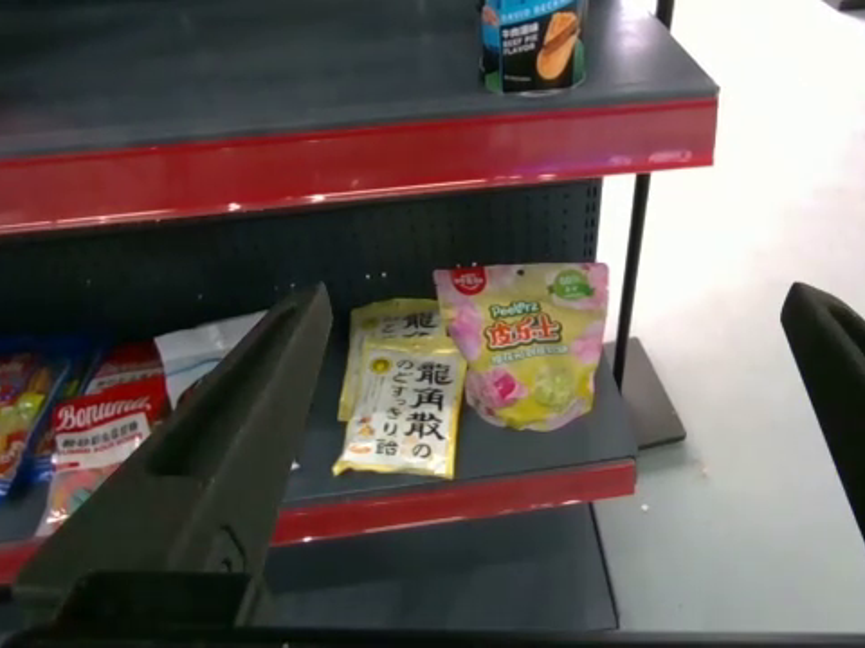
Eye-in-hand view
48 mm of clearance, enough for the yellow bag at (408,407)?
Answer: no
Report the depth value at the yellow bag at (408,407).
Answer: 695 mm
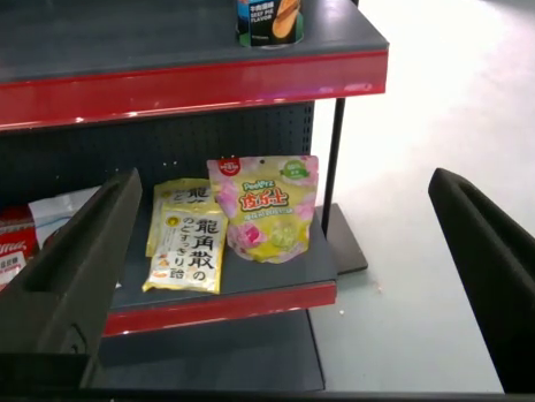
Report the depth value at the yellow bag at (192,229).
Answer: 725 mm
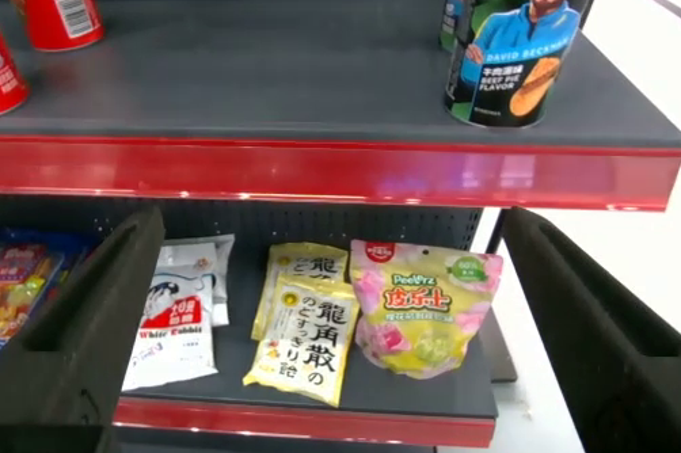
Report the depth value at the yellow bag at (300,364).
Answer: 618 mm
